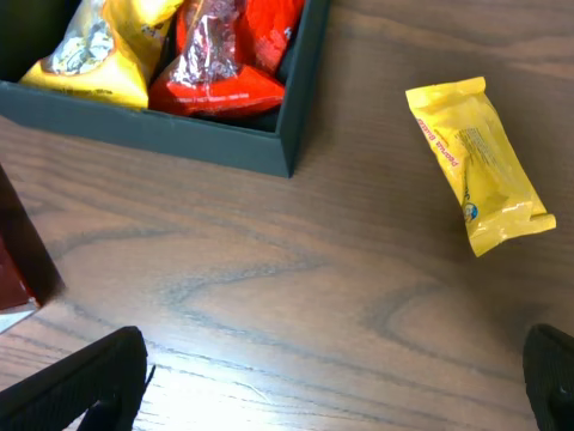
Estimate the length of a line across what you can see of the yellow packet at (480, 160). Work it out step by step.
True size ~ 11.9 cm
Edge pixels: (447, 84), (514, 236)
Apparent size = sqrt((514 - 447)**2 + (236 - 84)**2) = 166 px
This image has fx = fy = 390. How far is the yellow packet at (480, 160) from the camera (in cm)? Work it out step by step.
Depth = focal length * true size / apparent size = 390 * 11.9 / 166 = 28.0 cm
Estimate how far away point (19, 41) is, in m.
0.258
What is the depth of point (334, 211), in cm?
28.0
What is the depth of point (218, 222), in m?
0.275
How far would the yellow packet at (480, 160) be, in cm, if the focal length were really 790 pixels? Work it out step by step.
Depth = focal length * true size / apparent size = 790 * 11.9 / 166 = 56.6 cm
